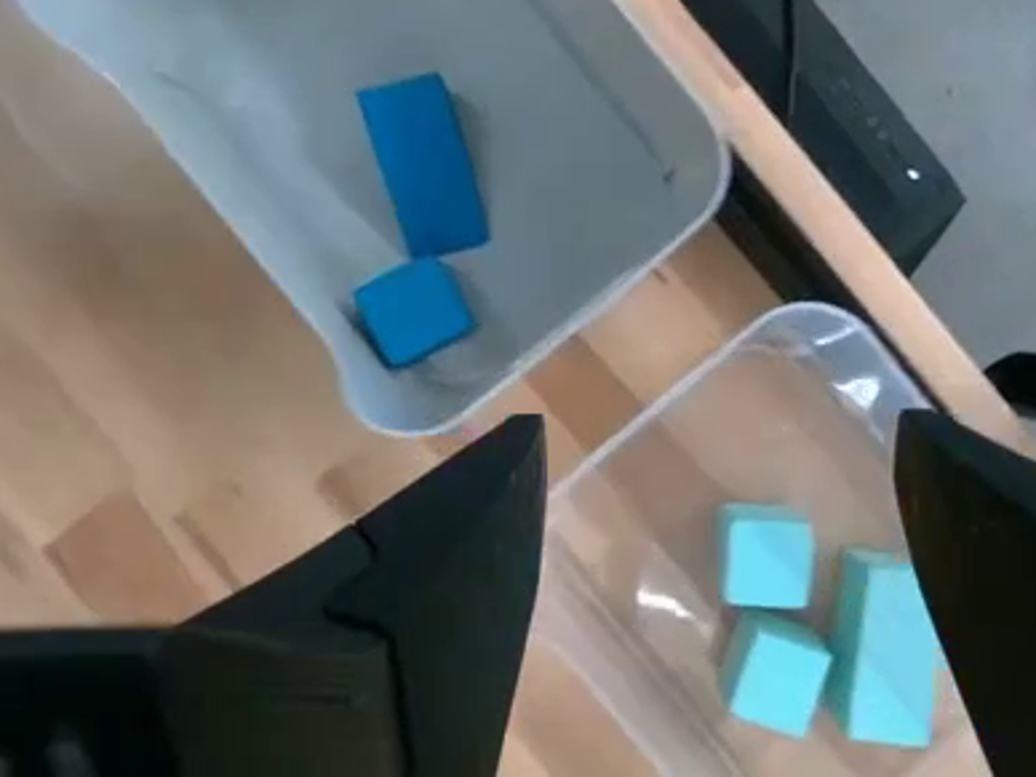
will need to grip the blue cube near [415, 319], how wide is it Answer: 35 mm
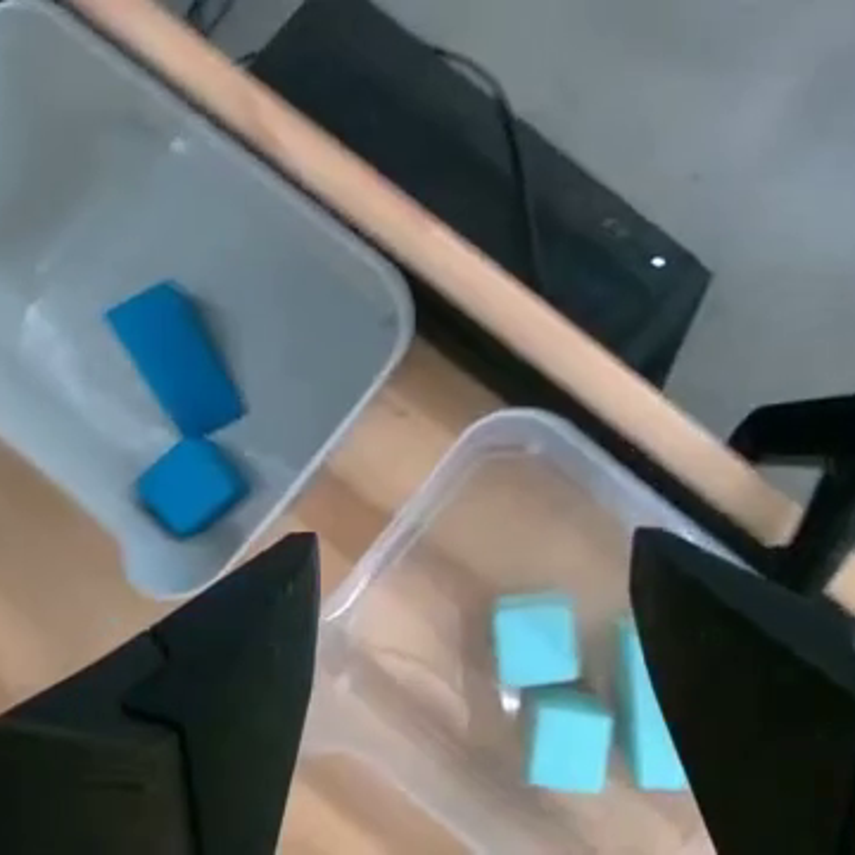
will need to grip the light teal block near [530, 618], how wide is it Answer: 32 mm
